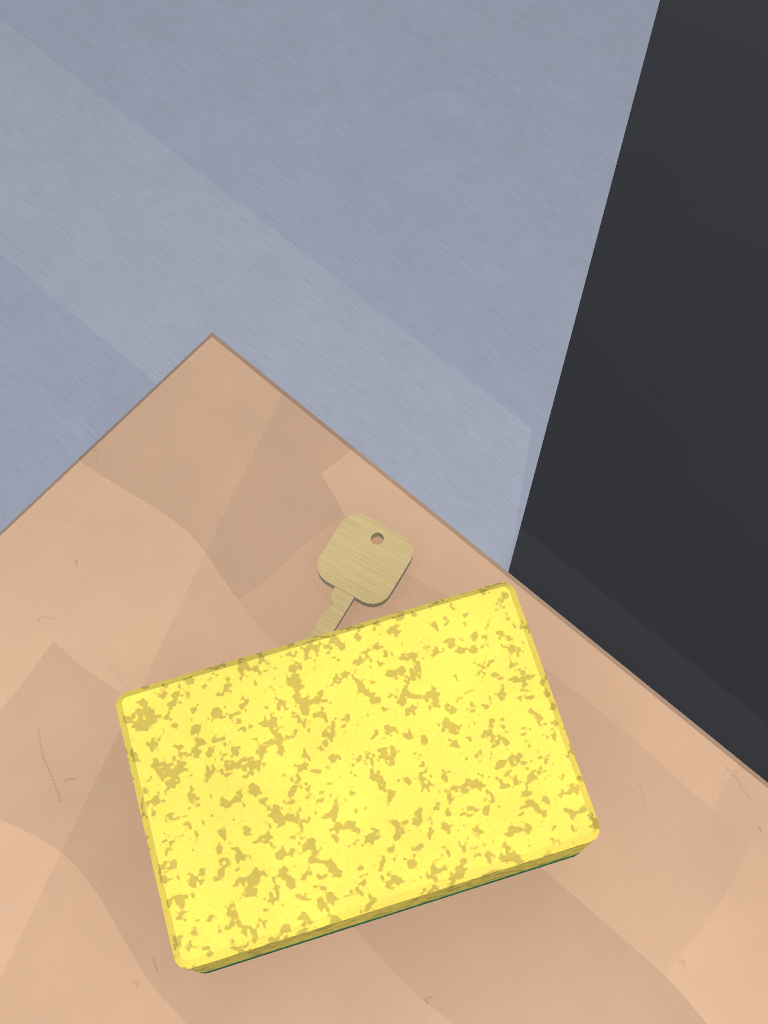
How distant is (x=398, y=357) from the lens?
4.760 feet

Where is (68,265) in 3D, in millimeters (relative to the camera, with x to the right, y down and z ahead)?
(-367, -287, 1497)

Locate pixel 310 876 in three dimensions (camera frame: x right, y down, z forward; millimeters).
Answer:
(-19, 94, 330)

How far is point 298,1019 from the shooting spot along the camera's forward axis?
1.151ft

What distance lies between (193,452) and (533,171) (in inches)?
47.98

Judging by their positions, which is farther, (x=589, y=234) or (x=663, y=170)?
(x=589, y=234)

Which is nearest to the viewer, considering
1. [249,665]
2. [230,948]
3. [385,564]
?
[230,948]

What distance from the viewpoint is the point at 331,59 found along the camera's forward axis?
1.61 m

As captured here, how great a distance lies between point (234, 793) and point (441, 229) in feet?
4.09

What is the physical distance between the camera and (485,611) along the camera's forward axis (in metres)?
0.36

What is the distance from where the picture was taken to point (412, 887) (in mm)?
329

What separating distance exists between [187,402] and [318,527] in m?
0.06

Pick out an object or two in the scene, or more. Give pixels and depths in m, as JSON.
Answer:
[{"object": "key", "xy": [360, 567], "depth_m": 0.395}]

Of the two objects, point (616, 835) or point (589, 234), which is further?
point (589, 234)

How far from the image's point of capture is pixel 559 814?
33.6 centimetres

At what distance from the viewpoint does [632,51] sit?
1.61m

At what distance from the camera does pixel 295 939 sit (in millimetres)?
339

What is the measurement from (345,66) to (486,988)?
142.6cm
